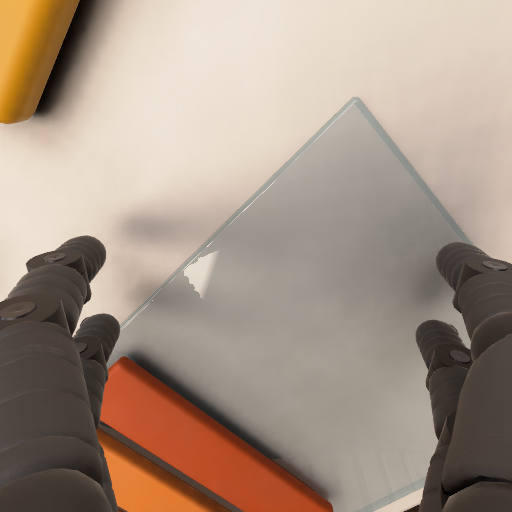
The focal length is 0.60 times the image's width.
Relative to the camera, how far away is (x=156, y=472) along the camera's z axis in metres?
0.20

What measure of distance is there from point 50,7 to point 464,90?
150mm

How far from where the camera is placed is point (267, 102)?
12.8cm

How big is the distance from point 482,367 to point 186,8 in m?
0.14

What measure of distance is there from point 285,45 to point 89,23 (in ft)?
0.24

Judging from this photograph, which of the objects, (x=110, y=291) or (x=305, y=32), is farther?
(x=110, y=291)

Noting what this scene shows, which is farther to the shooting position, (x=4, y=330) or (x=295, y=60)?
(x=295, y=60)

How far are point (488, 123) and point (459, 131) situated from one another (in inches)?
0.44

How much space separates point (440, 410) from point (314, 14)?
0.467 feet

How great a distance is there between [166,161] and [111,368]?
113 millimetres

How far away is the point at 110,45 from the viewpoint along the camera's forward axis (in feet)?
0.40

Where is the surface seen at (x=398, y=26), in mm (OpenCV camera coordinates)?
(52, -85, 117)

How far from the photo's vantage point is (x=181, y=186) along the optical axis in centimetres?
14.2

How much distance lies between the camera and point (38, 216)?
0.15 m

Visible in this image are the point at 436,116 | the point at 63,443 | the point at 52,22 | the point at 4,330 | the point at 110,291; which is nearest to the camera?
the point at 63,443

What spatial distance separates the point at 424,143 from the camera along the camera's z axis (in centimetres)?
13.2

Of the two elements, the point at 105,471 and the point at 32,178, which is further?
the point at 32,178

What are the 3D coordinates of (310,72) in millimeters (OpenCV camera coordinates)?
(21, -71, 123)

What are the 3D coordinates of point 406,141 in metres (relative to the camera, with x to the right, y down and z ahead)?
(0.063, -0.048, 0.132)

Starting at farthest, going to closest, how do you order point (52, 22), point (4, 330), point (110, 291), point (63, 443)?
point (110, 291)
point (52, 22)
point (4, 330)
point (63, 443)

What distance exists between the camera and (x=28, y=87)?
11.2 centimetres

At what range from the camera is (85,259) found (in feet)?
0.37

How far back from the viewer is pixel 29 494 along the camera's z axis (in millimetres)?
38
